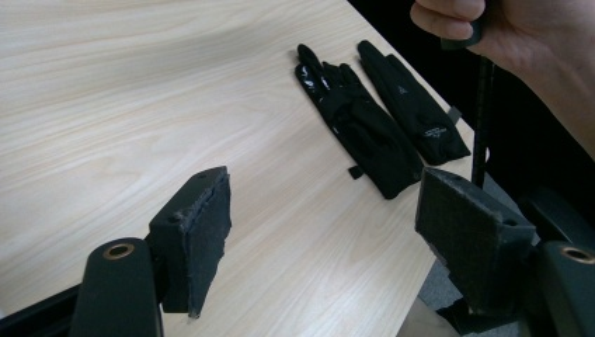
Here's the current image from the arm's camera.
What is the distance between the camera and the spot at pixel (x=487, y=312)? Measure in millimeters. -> Somewhere near 72 mm.
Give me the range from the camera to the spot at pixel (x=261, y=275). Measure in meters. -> Somewhere near 0.236 m.
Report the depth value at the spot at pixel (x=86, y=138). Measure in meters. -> Roughly 0.228 m.
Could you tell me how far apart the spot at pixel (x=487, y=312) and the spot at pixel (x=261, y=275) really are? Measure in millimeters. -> Roughly 186 mm in a straight line.
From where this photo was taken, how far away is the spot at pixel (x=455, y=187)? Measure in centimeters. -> That's 8.3 cm.
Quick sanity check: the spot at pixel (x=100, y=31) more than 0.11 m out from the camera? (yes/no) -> Yes
